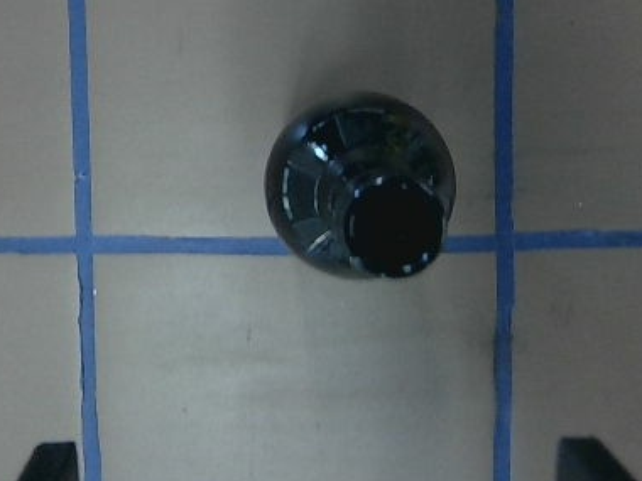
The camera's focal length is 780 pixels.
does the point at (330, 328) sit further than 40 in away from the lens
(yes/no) no
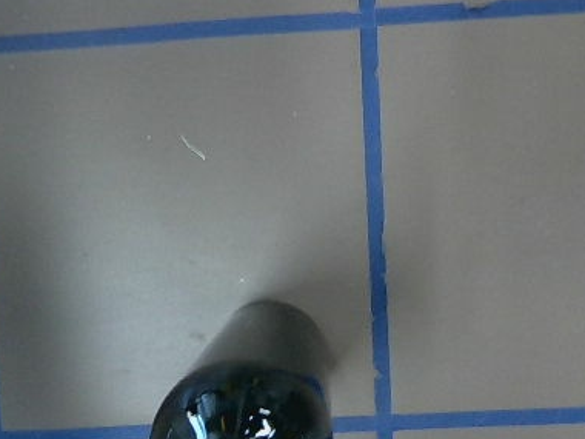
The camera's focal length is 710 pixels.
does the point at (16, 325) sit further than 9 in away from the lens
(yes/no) yes
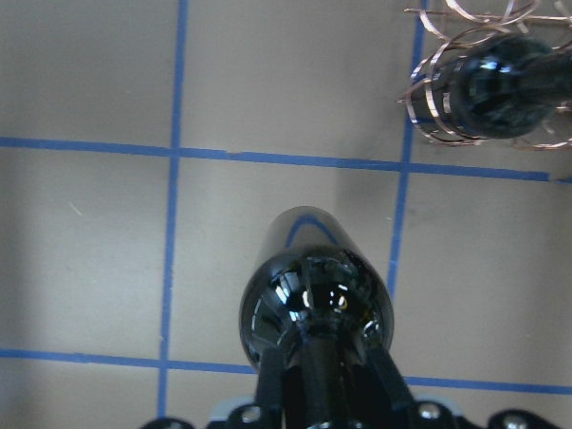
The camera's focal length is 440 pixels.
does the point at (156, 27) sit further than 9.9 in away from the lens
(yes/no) yes
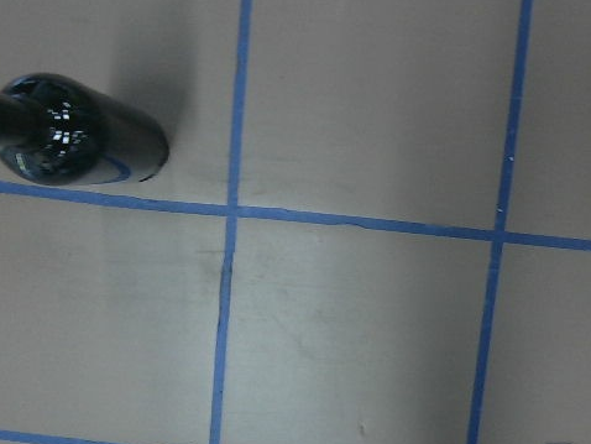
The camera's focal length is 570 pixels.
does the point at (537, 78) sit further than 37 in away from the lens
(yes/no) no
